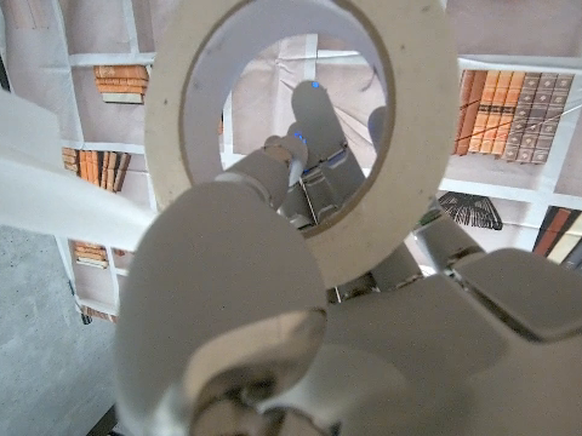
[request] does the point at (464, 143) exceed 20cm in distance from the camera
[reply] Yes.
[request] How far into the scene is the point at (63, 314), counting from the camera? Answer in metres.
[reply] About 1.012m.
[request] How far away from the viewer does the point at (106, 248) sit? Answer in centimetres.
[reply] About 74.1cm.
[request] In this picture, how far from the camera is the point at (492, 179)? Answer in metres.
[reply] About 0.389m.
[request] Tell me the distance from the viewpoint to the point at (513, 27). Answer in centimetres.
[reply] About 34.4cm.
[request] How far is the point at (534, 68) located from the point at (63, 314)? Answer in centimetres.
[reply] About 141.5cm.
